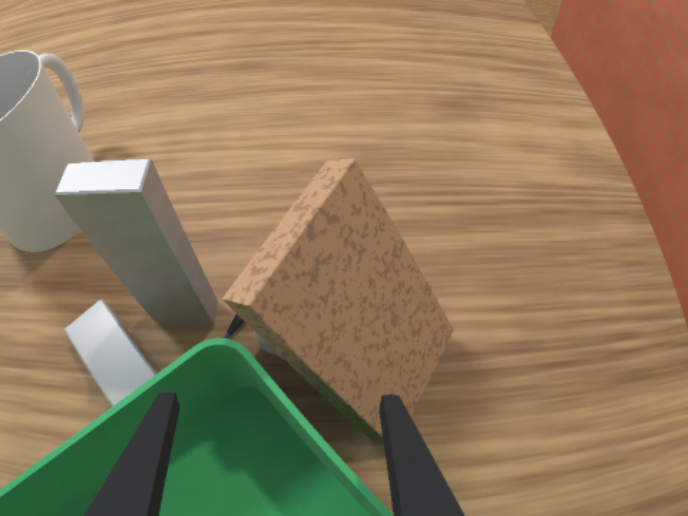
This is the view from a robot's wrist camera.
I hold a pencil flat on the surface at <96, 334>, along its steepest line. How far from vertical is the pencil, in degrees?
90
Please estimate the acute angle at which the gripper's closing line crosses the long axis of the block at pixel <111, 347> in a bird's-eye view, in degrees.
47
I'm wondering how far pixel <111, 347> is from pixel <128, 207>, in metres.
0.10
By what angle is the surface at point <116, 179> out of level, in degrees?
0
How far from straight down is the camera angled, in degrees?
30
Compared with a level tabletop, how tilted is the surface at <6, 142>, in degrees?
90
